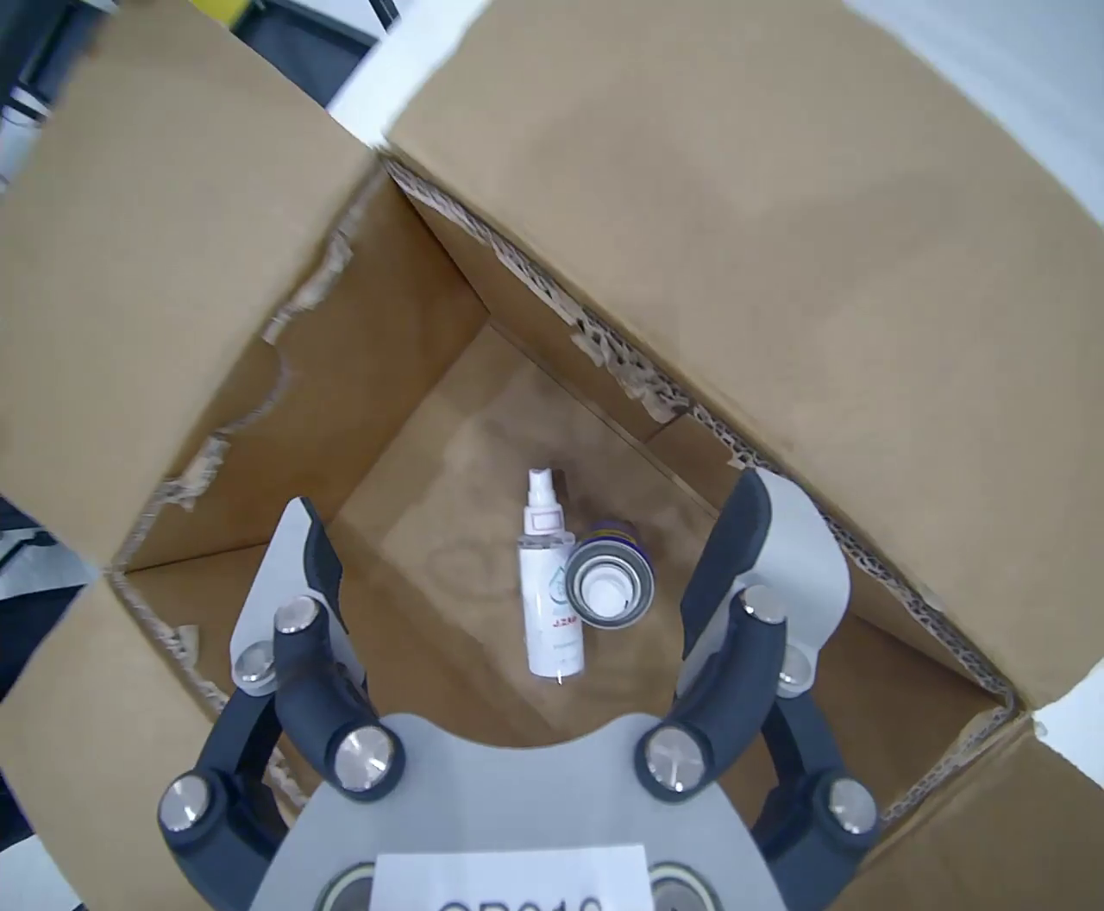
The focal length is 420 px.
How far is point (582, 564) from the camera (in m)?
0.200
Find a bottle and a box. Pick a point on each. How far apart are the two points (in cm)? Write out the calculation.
Bottle: at (554, 631), depth ≈ 26.4 cm
Box: at (673, 254), depth ≈ 13.7 cm
Difference across the image ≈ 18.0 cm
Depth difference = 26.4 − 13.7 = 12.7 cm
Distance = √(difference across the image² + depth difference²) = √(18.0² + 12.7²) = 22.0 cm
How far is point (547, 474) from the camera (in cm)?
28.2
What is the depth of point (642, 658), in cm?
28.9
